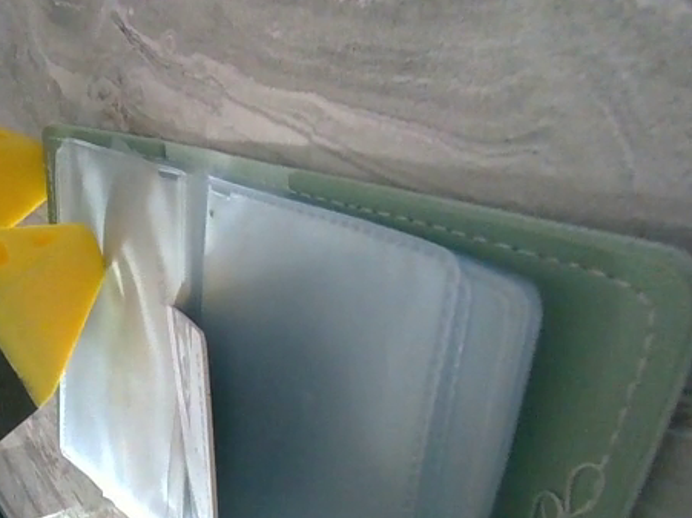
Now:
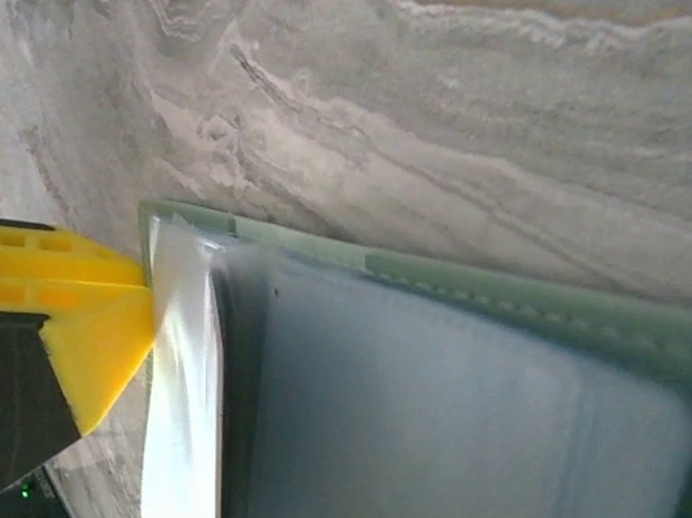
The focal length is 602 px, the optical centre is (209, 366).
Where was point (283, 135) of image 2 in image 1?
[157, 90]
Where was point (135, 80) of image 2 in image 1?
[31, 49]
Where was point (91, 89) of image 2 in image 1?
out of view
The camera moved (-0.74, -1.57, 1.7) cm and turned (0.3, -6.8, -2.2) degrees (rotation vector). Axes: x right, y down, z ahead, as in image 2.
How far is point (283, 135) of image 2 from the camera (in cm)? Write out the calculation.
In image 1: (157, 90)
Lens distortion: small
Without the rotation = (157, 90) rotated by (-0.3, 6.8, 2.2) degrees = (239, 94)
Disparity in x = 239 − 283 = -44 px
Pixels from centre = 239 − 209 = 30 px
Depth = (focal length × move right − pixels from centre × move ahead) ÷ disparity = (602 × (-0.74) − 30 × 1.7) ÷ (-44) = (-445.48 − 51) ÷ (-44) = -496.48 ÷ (-44) = 11.3 cm
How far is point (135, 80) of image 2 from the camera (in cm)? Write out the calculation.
In image 1: (31, 49)
Lens distortion: small
Without the rotation = (31, 49) rotated by (-0.3, 6.8, 2.2) degrees = (118, 56)
Disparity in y = 56 − 80 = -24 px
Pixels from centre = 56 − 366 = -310 px
Depth = (focal length × move down − pixels from centre × move ahead) ÷ disparity = (602 × (-1.57) − (-310) × 1.7) ÷ (-24) = (-945.14 − (-527)) ÷ (-24) = -418.14 ÷ (-24) = 17.4 cm
